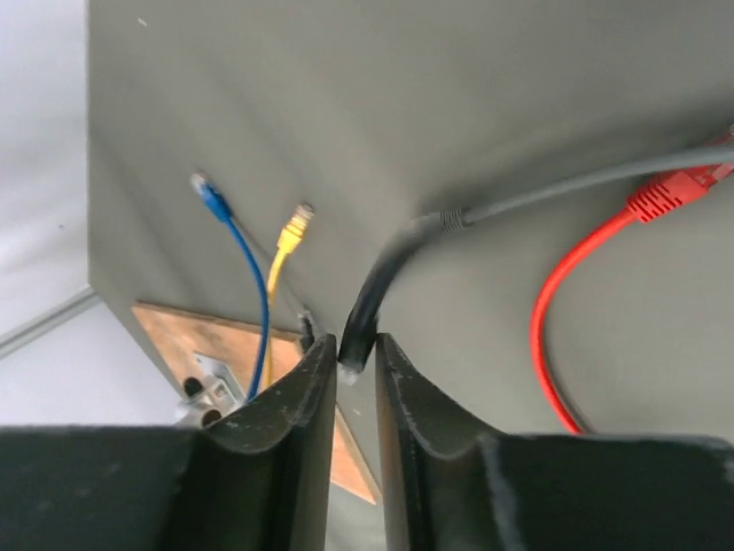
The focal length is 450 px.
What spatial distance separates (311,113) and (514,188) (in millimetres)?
125

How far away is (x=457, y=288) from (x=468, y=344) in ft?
0.13

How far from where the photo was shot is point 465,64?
0.612ft

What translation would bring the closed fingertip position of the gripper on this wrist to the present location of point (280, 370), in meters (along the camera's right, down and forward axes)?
(-0.085, 0.073, 0.311)

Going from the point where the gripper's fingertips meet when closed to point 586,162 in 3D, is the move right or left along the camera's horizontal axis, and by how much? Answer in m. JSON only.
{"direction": "right", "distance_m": 0.090}

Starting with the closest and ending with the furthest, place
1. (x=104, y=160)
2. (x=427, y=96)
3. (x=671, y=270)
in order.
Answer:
(x=671, y=270) → (x=427, y=96) → (x=104, y=160)

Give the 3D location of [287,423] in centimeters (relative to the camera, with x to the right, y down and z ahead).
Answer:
(-1.4, 2.5, 7.7)

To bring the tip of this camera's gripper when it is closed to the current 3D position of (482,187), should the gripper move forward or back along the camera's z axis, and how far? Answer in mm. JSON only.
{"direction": "forward", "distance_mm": 62}

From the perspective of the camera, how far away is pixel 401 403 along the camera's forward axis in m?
0.09

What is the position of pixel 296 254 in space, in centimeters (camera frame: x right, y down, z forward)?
(-5.4, -1.9, 34.4)

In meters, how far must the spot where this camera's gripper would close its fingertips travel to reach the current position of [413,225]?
0.11

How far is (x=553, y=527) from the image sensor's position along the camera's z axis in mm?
30

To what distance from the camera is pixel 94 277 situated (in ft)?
2.66

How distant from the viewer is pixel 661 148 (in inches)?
6.19

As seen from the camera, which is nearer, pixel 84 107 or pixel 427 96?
pixel 427 96

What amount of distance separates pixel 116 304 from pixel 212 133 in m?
0.61

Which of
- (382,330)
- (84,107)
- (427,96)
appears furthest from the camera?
(84,107)

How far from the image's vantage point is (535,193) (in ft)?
0.60

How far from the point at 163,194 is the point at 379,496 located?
0.39m

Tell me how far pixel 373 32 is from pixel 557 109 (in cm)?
9.1

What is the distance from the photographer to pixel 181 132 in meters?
0.36

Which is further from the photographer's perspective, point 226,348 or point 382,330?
point 226,348

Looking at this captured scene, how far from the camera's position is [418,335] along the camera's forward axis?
0.989 feet

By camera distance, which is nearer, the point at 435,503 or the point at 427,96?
the point at 435,503

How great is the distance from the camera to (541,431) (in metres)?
0.27

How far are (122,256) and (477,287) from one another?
56.7 centimetres

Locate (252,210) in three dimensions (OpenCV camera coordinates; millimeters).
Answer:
(-89, -53, 351)
